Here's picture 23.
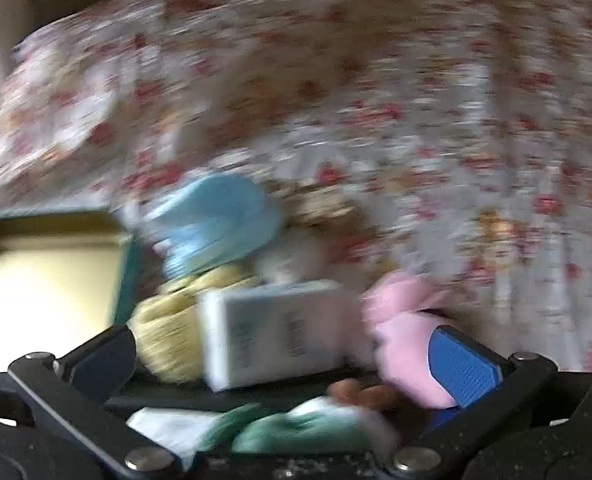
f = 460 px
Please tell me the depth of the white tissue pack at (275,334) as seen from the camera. 22.9 centimetres
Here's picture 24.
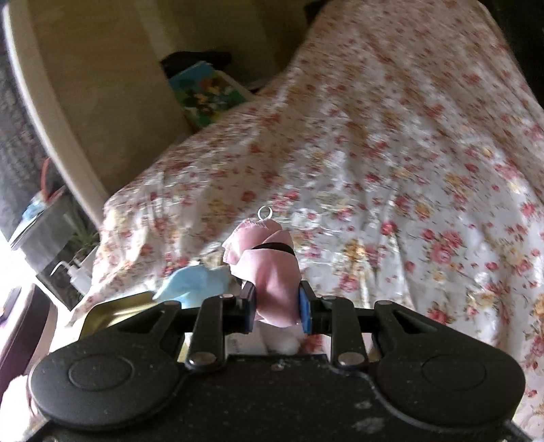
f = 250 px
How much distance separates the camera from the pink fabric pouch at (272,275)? 12.0 centimetres
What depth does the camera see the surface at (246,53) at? 95.2 centimetres
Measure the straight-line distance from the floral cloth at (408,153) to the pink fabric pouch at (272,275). 36.9 centimetres
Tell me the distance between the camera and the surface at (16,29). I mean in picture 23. 44.1 centimetres
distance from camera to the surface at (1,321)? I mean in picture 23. 29.3 centimetres
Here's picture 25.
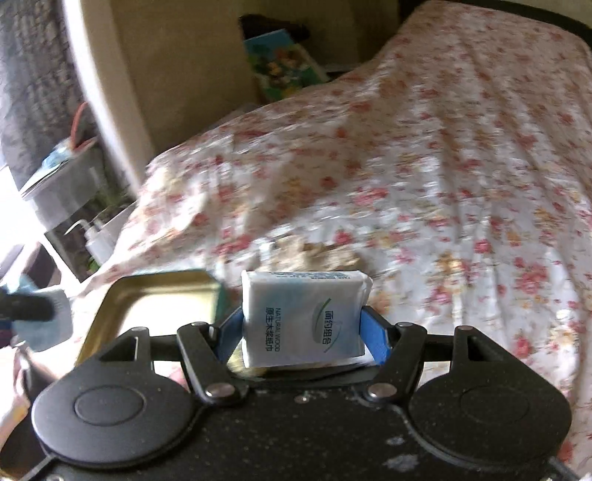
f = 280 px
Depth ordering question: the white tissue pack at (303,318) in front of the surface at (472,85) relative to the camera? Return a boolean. true
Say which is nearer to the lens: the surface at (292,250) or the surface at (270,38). the surface at (292,250)
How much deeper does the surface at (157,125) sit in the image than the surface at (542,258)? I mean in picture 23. 9.2 centimetres
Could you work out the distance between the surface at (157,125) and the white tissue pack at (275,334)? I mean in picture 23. 23.5 centimetres
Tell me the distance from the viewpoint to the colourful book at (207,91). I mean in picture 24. 74.3 centimetres
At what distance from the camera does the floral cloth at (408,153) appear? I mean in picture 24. 37.8 centimetres
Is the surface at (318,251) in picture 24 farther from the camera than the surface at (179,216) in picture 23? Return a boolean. true
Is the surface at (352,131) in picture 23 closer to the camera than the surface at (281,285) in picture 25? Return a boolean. false
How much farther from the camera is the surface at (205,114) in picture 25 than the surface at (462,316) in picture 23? 28.7 centimetres
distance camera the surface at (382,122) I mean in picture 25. 48.3 centimetres
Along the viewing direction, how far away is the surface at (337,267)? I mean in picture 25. 29.0 centimetres
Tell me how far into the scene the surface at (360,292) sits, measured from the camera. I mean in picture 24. 25.2 centimetres
